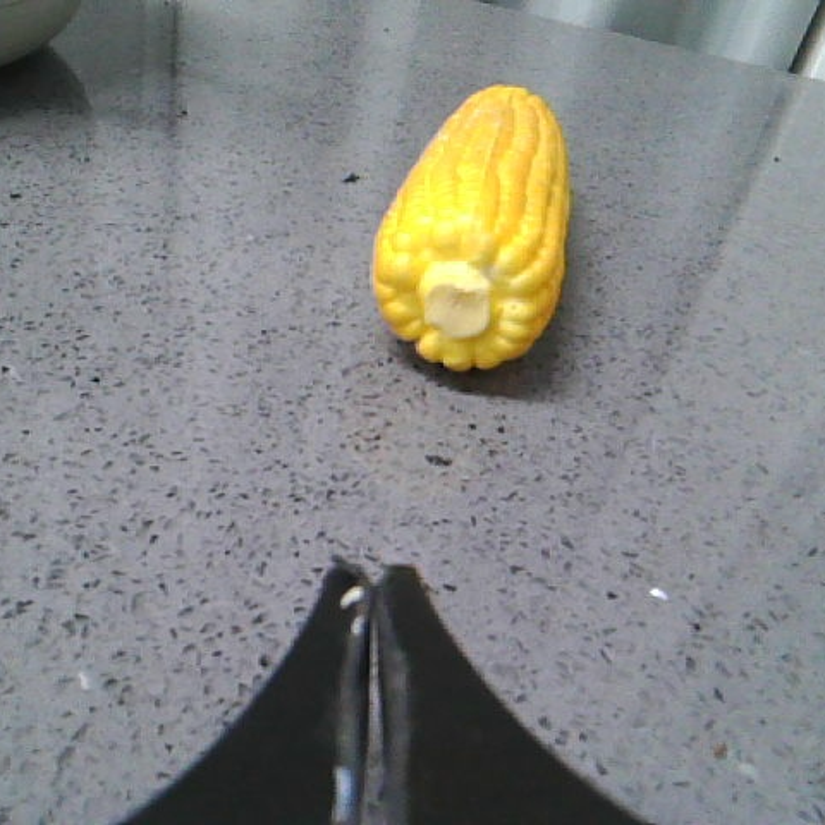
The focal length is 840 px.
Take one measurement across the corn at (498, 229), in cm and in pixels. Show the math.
Actual size ≈ 5.2 cm
Edge pixels: (382, 221), (567, 234)
Size in pixels = √((567 − 382)² + (234 − 221)²) = 185 px
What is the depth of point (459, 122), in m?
0.265
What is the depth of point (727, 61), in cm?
59.2
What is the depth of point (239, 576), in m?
0.166
